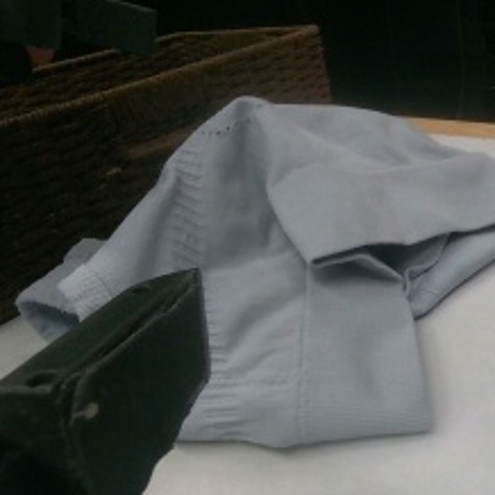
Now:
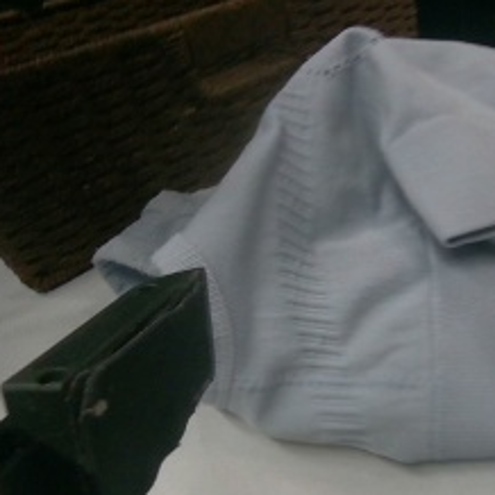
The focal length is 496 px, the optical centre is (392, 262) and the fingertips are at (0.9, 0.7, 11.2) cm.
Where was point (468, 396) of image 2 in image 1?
[329, 386]
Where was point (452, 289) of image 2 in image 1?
[323, 303]
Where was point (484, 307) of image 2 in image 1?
[349, 317]
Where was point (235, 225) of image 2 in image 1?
[132, 256]
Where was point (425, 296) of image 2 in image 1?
[299, 310]
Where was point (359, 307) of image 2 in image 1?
[242, 321]
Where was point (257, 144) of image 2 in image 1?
[156, 191]
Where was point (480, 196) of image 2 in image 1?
[343, 226]
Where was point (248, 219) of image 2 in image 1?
[145, 251]
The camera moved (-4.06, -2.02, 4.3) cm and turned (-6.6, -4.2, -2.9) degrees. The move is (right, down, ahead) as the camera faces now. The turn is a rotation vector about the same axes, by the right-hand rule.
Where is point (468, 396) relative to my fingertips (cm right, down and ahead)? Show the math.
Same point in image 1: (329, 386)
Lens distortion: small
Corrected for the turn = (329, 386) rotated by (6.6, 4.2, 2.9) degrees = (362, 324)
Shift in x = 362 - 468 = -106 px
Pixels from centre = 362 - 392 = -30 px
Depth = (focal length × move right - pixels from centre × move ahead) / shift = (496 × (-4.06) - (-30) × 4.3) / (-106) = (-2013.76 - (-129)) / (-106) = -1884.76 / (-106) = 17.8 cm
Right of the camera = (x - centre x) × depth / focal length = (468 - 392) × 17.8 / 496 = 2.7 cm
Down from the camera = (y - centre y) × depth / focal length = (396 - 262) × 17.8 / 496 = 4.8 cm
From the fingertips = (right, down, depth) - fingertips = (2.7, 4.8, 17.8) - (0.9, 0.7, 11.2) = (1.8, 4.1, 6.6) cm
Between the fingers? no
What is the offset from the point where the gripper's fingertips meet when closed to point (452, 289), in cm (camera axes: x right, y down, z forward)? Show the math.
Same point in image 1: (323, 303)
Lens distortion: small
Corrected for the turn = (323, 303) rotated by (6.6, 4.2, 2.9) degrees = (359, 243)
Shift in x = 359 - 452 = -93 px
Pixels from centre = 359 - 392 = -33 px
Depth = (focal length × move right - pixels from centre × move ahead) / shift = (496 × (-4.06) - (-33) × 4.3) / (-93) = (-2013.76 - (-141.9)) / (-93) = -1871.86 / (-93) = 20.1 cm
Right of the camera = (x - centre x) × depth / focal length = (452 - 392) × 20.1 / 496 = 2.4 cm
Down from the camera = (y - centre y) × depth / focal length = (289 - 262) × 20.1 / 496 = 1.1 cm
From the fingertips = (right, down, depth) - fingertips = (2.4, 1.1, 20.1) - (0.9, 0.7, 11.2) = (1.5, 0.4, 8.9) cm
Between the fingers? no
